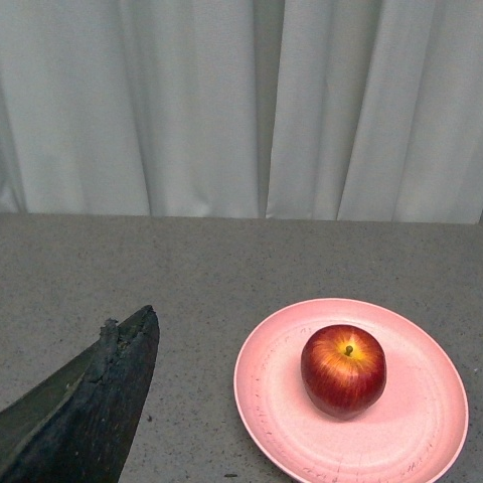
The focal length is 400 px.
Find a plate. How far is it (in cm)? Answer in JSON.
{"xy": [408, 438], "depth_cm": 36.6}
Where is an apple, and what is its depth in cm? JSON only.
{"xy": [342, 364], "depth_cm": 35.4}
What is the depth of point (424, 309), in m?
0.532
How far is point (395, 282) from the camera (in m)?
0.575
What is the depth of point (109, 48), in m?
0.543
